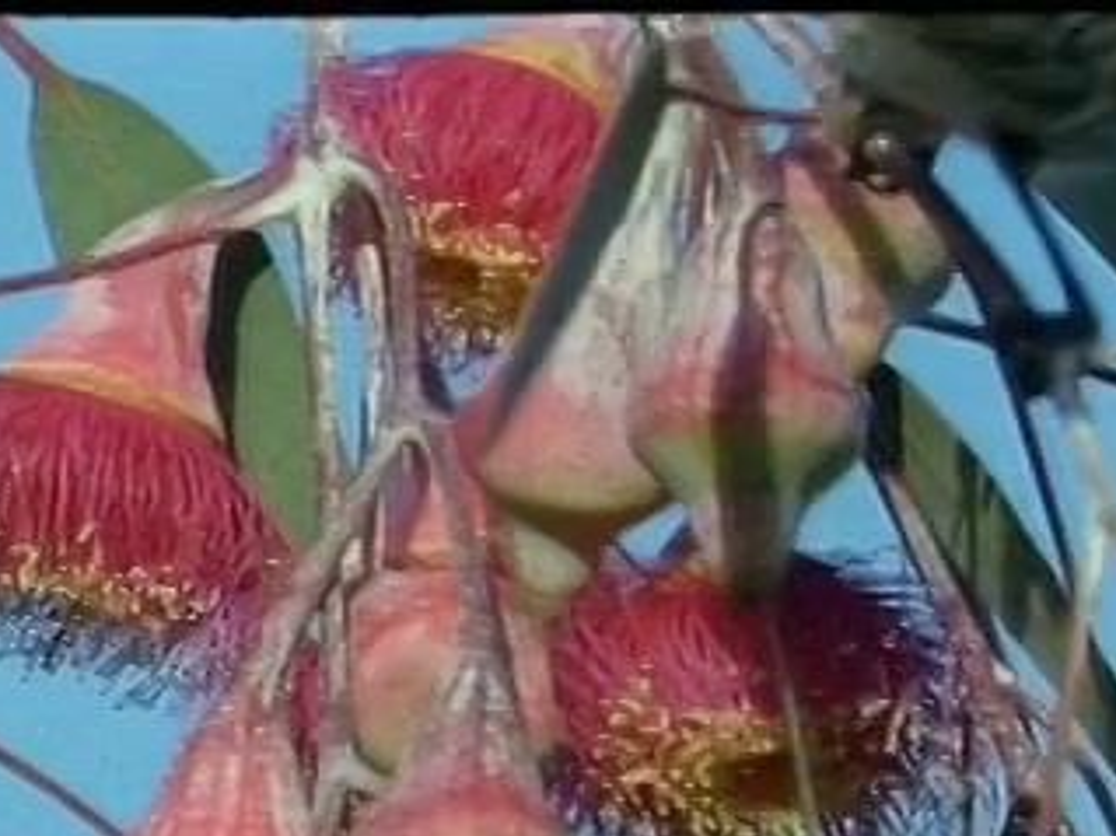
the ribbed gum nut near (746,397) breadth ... 2 cm
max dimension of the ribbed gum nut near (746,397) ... 3 cm
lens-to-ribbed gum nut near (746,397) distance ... 51 cm
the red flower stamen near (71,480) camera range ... 58 cm
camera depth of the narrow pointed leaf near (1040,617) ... 57 cm
